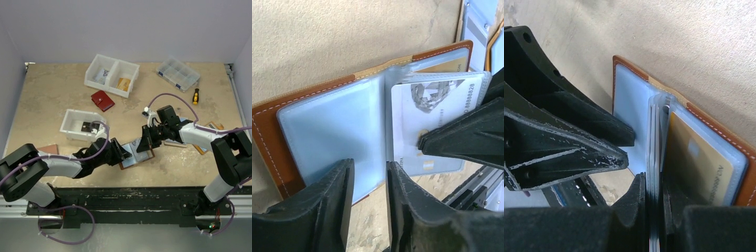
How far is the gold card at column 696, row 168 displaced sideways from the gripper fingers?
Right: 1 inch.

